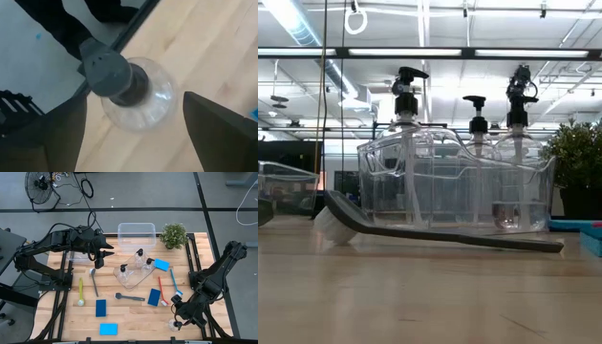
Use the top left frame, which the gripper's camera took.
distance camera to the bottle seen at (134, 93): 5 inches
